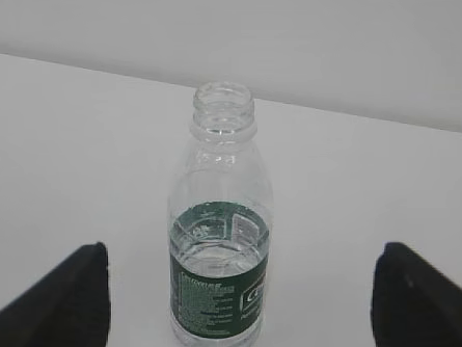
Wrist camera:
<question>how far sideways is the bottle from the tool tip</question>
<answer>left: 0.6 cm</answer>
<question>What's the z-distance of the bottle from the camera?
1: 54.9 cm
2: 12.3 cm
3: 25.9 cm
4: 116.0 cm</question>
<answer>3: 25.9 cm</answer>
